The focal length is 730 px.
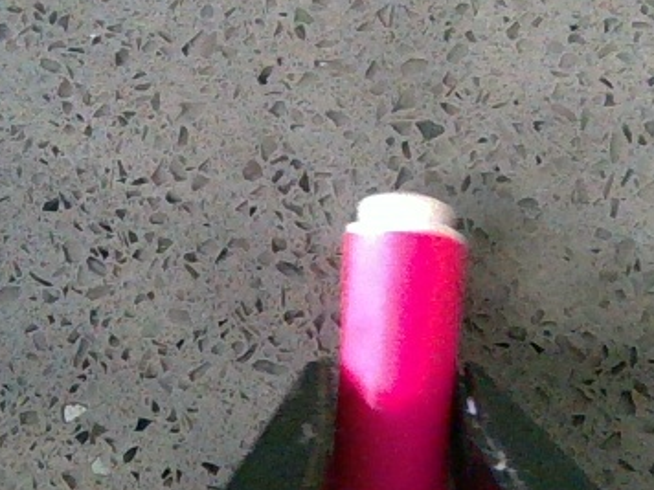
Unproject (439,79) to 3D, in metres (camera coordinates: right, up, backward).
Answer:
(0.017, 0.025, -0.109)

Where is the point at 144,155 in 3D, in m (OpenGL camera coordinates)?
(-0.028, 0.014, -0.111)

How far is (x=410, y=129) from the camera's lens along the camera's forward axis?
0.109m

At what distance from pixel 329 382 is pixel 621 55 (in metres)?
0.064

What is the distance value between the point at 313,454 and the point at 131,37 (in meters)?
0.072

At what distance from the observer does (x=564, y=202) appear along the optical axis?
0.105m

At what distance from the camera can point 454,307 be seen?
0.094 meters

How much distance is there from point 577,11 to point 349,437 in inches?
2.80

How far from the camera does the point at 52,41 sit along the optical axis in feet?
0.379

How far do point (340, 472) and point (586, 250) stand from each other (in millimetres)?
46

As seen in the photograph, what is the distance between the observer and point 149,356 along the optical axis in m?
0.107

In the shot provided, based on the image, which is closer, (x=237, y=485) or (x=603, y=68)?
(x=237, y=485)

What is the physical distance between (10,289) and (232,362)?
36mm

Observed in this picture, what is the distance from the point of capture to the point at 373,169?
108mm

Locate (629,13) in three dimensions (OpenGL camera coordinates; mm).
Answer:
(45, 35, -109)

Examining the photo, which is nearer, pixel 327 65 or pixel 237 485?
pixel 237 485

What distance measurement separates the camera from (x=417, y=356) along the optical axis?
91 mm

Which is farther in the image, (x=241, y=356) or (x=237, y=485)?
(x=241, y=356)

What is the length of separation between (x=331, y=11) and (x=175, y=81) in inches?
1.05

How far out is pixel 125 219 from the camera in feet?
0.361

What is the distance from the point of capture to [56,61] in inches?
4.52
